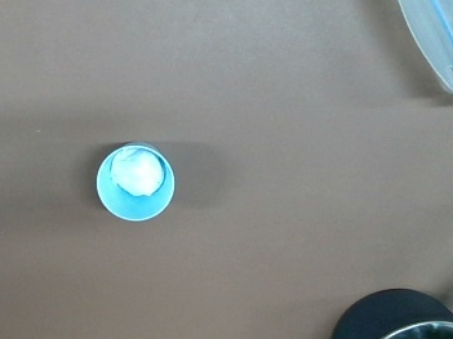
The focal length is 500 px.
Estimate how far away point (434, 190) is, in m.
0.572
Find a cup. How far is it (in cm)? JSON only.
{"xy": [134, 178], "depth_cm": 55.4}
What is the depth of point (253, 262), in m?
0.597
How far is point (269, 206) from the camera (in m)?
0.580
